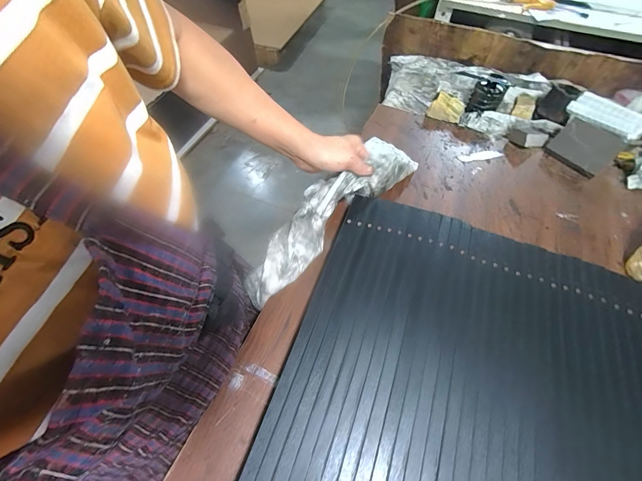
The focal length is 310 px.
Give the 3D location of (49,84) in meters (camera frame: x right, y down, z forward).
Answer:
(-0.132, -0.076, 0.149)

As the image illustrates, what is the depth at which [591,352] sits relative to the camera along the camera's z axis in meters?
0.38

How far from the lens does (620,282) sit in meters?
0.41

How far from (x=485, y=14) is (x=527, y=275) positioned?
98.6 cm

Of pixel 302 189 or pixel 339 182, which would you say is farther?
pixel 302 189

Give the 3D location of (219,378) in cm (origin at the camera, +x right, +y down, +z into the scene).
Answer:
(-11.8, 16.0, 35.5)

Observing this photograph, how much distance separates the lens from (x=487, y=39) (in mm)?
708

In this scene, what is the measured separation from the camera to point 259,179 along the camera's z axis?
1.90 metres

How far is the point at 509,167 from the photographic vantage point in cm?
59.5

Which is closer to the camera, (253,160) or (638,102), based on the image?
(638,102)

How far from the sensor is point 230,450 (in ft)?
1.14

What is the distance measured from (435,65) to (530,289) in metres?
0.63

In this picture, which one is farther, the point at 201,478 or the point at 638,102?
the point at 638,102

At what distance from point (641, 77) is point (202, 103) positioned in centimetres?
89.8

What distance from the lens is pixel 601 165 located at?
563mm

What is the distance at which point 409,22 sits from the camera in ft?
2.50

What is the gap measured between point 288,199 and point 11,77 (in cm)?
164.5

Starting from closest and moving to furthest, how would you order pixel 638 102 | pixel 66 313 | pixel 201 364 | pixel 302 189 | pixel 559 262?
pixel 66 313, pixel 201 364, pixel 559 262, pixel 638 102, pixel 302 189

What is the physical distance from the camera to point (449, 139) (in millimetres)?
634

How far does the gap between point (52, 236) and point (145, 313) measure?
6.6cm

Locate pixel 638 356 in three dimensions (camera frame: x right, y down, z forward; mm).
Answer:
(388, 142, 374)

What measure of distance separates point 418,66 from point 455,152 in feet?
1.09

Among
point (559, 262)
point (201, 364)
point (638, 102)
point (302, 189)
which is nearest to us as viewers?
point (201, 364)
